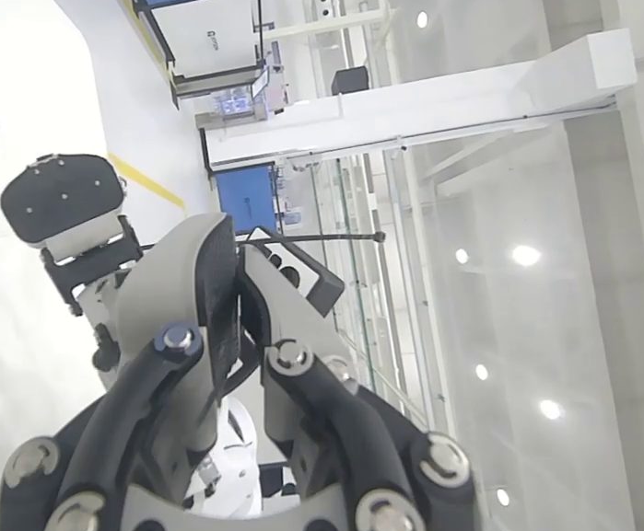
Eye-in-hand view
The point at column 8, row 43 is at a depth of 0.38 m.
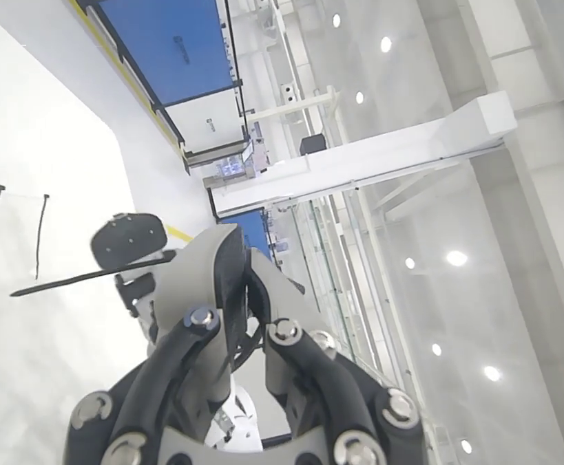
The point at column 176, row 20 is at a depth of 1.93 m.
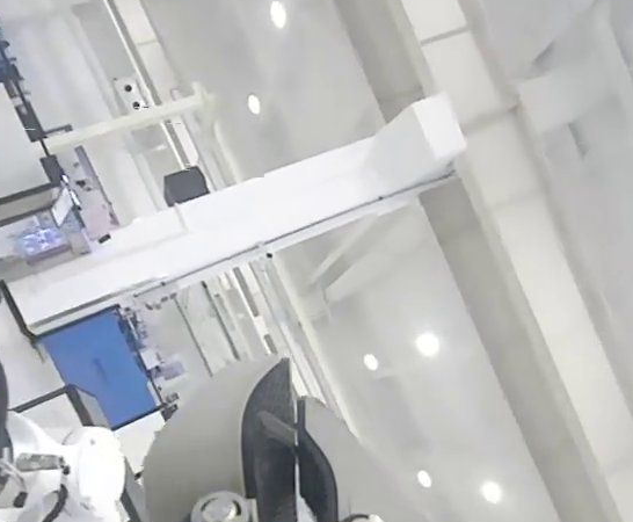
The point at column 503, row 311 is at a depth of 3.02 m.
